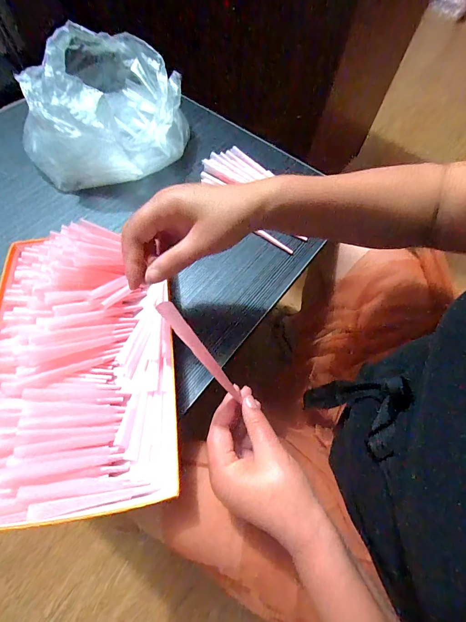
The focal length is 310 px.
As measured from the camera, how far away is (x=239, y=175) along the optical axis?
51.4 cm

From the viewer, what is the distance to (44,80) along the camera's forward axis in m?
0.40

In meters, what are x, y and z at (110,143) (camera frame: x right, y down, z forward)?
(-0.167, -0.229, 0.425)

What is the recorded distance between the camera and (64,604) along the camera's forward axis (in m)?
0.68

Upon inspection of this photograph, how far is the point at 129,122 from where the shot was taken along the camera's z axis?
1.630ft

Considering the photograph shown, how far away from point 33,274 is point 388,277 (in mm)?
485

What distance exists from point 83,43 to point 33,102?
0.22m

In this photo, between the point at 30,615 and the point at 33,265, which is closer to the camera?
the point at 33,265

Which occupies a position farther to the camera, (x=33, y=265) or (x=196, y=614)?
(x=196, y=614)

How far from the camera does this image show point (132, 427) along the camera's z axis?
323mm

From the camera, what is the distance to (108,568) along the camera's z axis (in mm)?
683

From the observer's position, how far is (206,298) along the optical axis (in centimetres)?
41.4

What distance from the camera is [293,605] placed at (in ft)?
1.04

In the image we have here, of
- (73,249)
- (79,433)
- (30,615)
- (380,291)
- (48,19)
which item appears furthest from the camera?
(30,615)

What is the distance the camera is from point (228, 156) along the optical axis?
52.7 cm

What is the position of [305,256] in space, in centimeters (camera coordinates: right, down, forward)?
(10.4, -7.8, 44.4)

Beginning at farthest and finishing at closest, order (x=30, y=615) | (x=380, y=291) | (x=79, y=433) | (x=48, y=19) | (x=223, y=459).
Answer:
(x=30, y=615) > (x=48, y=19) > (x=380, y=291) > (x=79, y=433) > (x=223, y=459)

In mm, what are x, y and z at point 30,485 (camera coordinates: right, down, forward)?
(-177, 152, 271)

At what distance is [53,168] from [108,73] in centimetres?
23.8

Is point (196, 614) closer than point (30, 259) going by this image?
No

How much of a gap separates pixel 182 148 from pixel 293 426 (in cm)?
47.0

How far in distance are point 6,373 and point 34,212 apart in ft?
0.85

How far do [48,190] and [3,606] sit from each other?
0.85 meters
